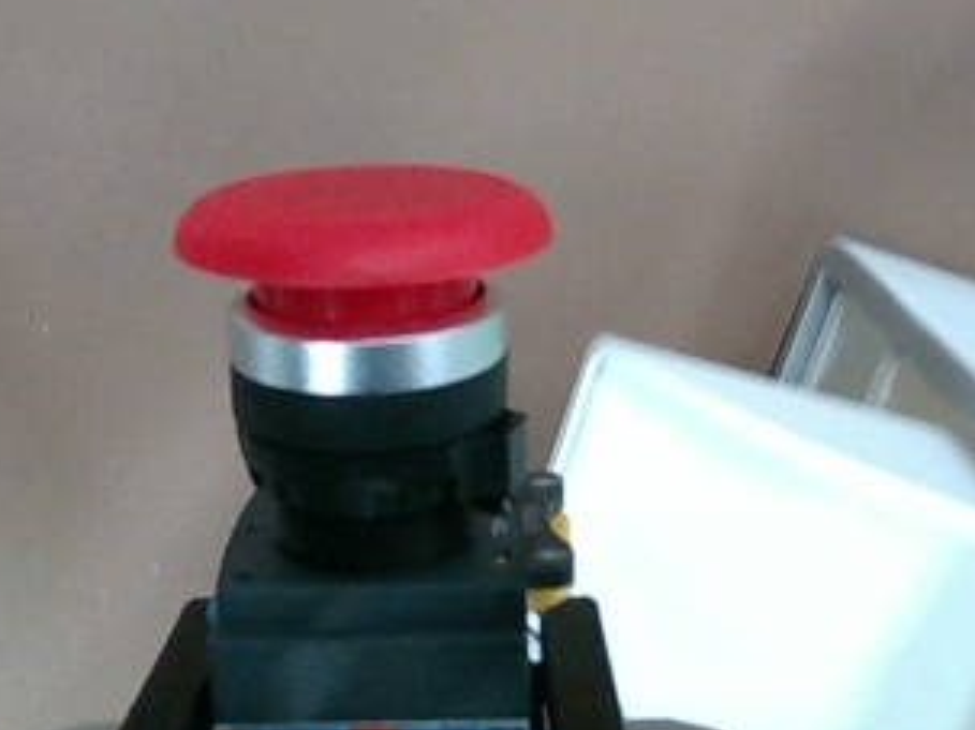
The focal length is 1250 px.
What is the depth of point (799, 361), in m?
0.462
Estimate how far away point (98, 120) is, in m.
0.463
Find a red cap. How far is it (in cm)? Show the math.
Location: (345, 249)
Edges: (175, 250), (542, 250)
Size in pixels = 542 - 175 = 367 px
Physical size: about 3.8 cm
Depth = focal length * physical size / size in pixels = 1250 * 3.8 / 367 = 12.9 cm
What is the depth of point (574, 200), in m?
0.463
